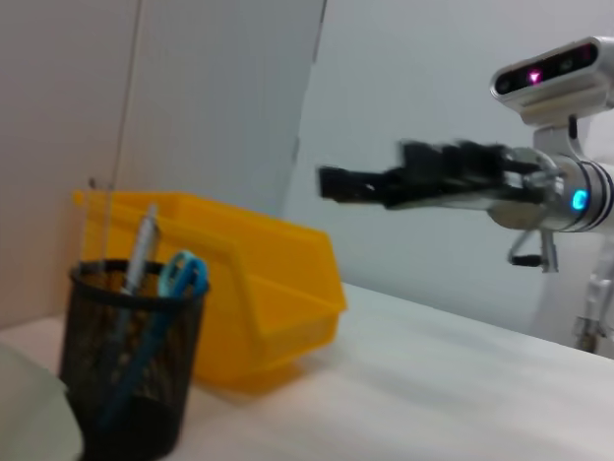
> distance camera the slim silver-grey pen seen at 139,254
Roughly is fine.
15 inches
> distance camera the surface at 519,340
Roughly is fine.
30 inches
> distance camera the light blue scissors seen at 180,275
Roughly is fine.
15 inches
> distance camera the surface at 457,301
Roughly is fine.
34 inches
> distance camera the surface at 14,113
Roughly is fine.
18 inches
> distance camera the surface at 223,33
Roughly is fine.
27 inches
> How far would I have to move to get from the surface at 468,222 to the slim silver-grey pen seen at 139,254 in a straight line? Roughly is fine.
23 inches
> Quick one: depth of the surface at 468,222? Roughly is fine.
34 inches
